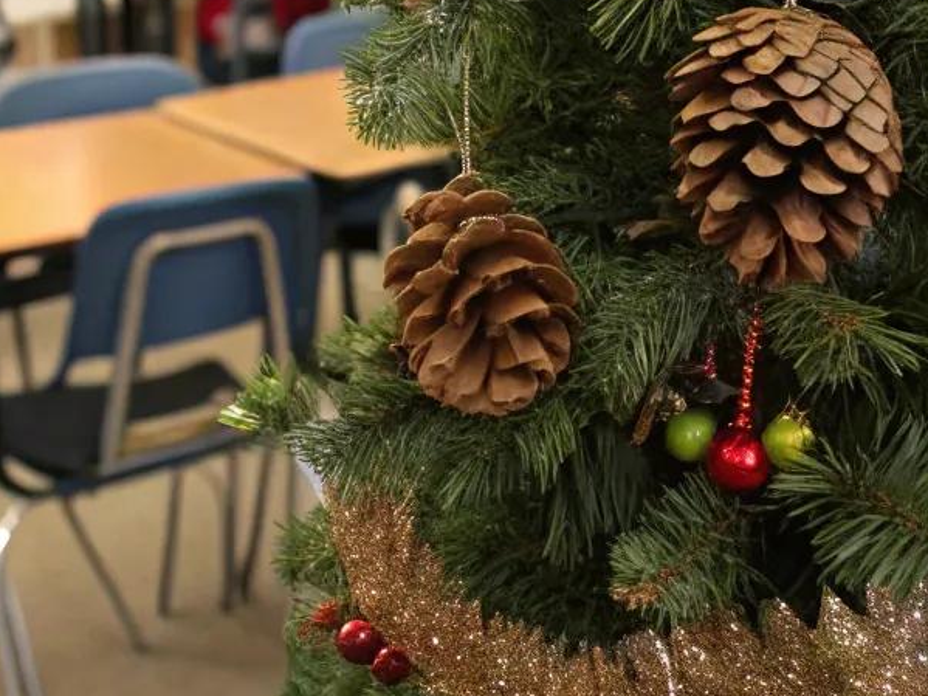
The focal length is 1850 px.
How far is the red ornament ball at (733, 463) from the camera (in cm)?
80.6
